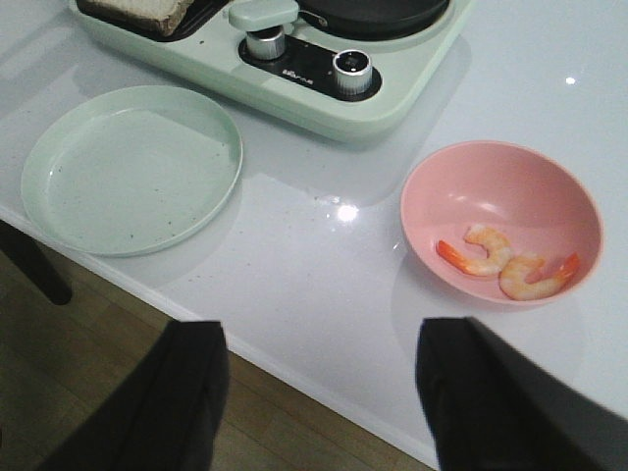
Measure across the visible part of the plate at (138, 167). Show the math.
Physical span: about 18.2 cm
Edges: (23, 170), (239, 170)
Apparent span = 239 - 23 = 216 px
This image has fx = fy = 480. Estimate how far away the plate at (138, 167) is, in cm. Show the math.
Depth = focal length * physical span / apparent span = 480 * 18.2 / 216 = 40.4 cm
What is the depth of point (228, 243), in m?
0.392
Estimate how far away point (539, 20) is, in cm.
54.2
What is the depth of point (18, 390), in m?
1.140
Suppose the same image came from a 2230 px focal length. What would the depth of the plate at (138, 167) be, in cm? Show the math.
Depth = focal length * physical span / apparent span = 2230 * 18.2 / 216 = 187.9 cm
